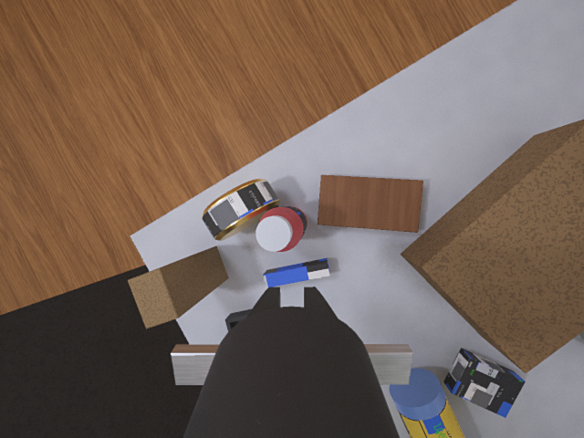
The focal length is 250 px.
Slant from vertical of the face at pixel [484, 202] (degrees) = 0
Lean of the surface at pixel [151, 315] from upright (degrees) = 90
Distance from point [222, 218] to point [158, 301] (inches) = 4
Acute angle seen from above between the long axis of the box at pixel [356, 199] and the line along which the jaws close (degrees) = 4
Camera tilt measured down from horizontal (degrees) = 82
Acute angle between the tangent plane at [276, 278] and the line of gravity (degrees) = 90
